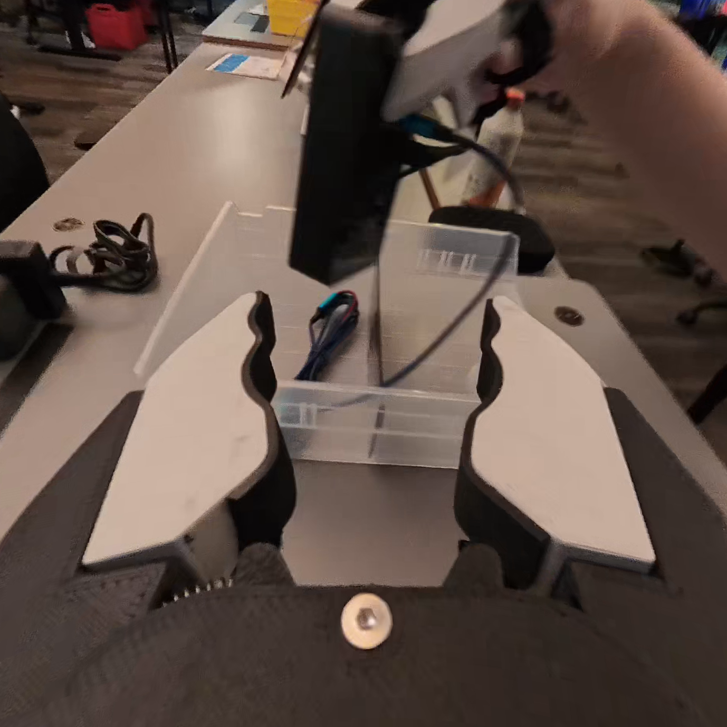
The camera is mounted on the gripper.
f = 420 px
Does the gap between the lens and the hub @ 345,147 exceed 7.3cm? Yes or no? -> yes
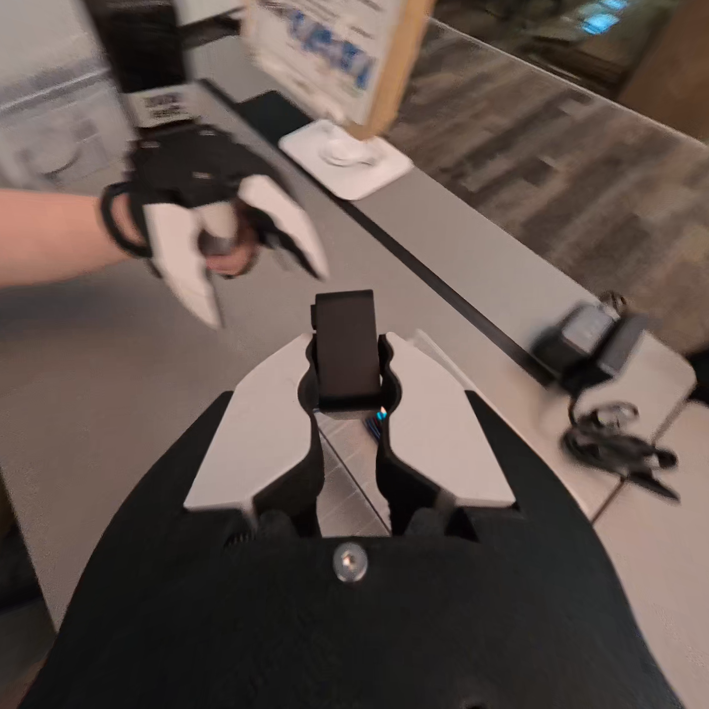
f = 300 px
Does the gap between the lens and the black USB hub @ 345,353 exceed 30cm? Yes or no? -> no
